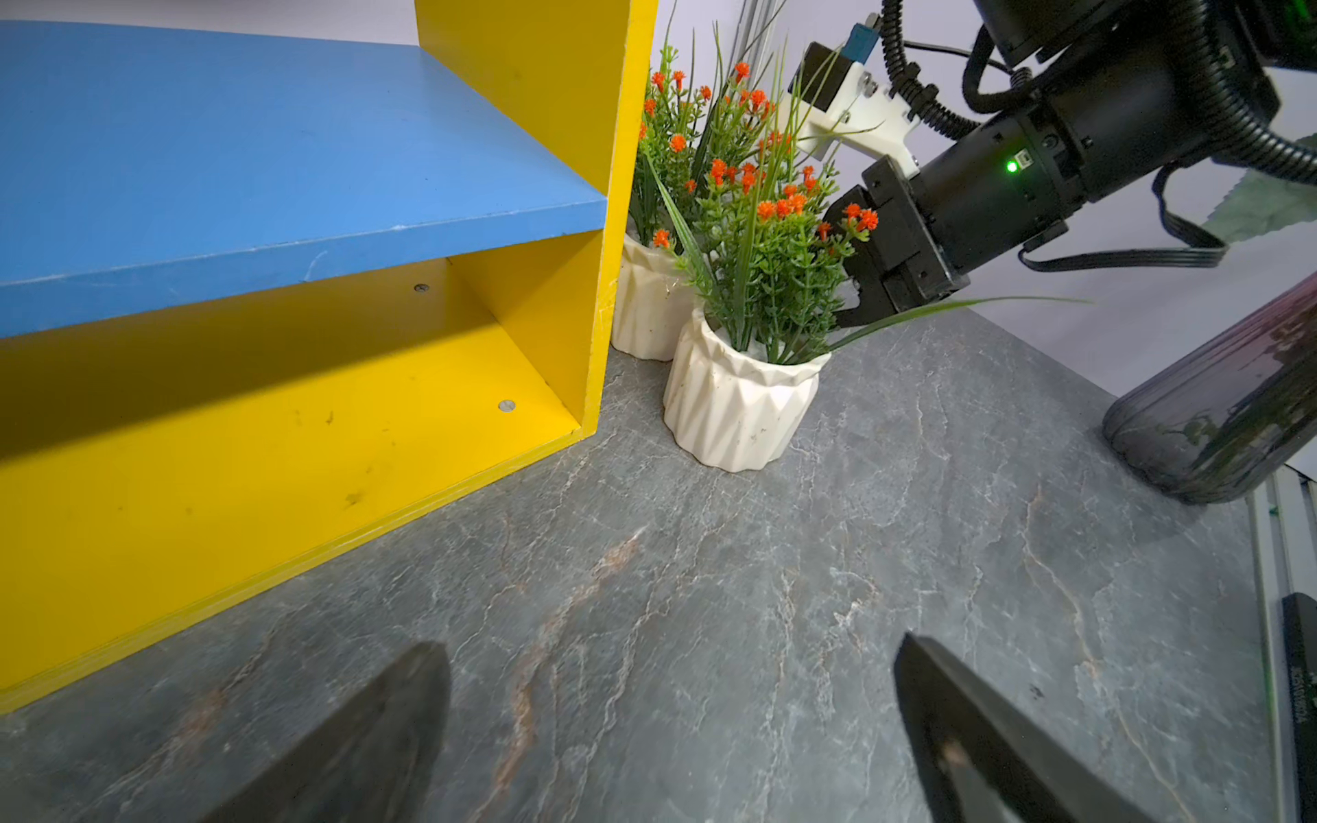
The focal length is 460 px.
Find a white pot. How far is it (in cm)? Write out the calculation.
Location: (738, 401)
Edge pixels: (670, 375), (800, 420)
Size in pixels = √((800 - 670)² + (420 - 375)²) = 138 px
Real size ≈ 8.3 cm
Depth = focal length × real size / size in pixels = 460 × 8.3 / 138 = 27.7 cm
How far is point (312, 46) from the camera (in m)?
0.24
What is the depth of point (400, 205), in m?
0.16
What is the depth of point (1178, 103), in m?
0.16
